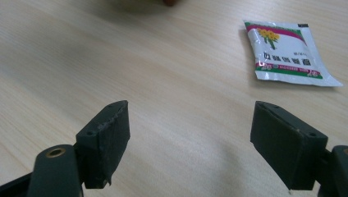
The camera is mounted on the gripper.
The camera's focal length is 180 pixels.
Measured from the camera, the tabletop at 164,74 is 0.156 m away.
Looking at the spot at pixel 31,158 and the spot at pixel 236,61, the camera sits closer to the spot at pixel 31,158.
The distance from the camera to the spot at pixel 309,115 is 0.136 m.
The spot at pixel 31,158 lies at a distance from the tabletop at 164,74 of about 0.113 m.
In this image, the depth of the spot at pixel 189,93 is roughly 0.146 m.
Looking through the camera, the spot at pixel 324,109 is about 0.139 m away.
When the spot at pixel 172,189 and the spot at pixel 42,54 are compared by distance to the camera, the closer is the spot at pixel 172,189.
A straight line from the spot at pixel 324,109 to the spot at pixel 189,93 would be 0.106 m long.
